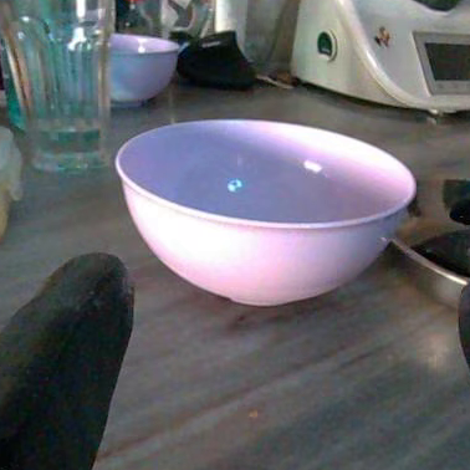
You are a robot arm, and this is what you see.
the bowl at (277, 235)_width (m) = 0.115
estimated depth of the bowl at (277, 235) (m) = 0.188
